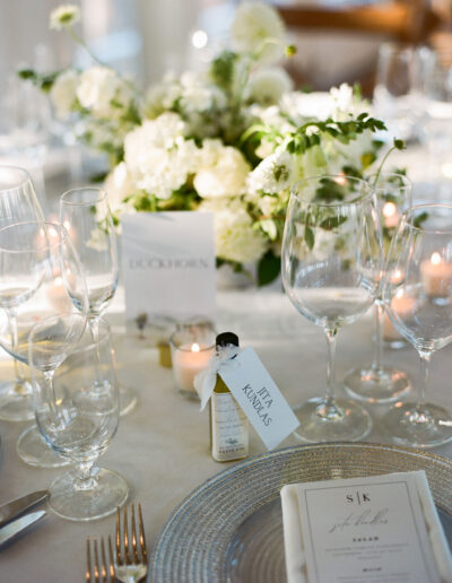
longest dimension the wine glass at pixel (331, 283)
0.219m end to end.
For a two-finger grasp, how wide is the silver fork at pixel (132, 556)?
It's about 0.021m across.
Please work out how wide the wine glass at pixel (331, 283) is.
0.077m wide.
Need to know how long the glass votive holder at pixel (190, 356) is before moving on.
0.063m end to end.
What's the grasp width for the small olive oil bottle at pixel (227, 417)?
Maybe 0.029m.
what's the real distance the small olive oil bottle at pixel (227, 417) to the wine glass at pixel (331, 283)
Somewhere around 0.141m.
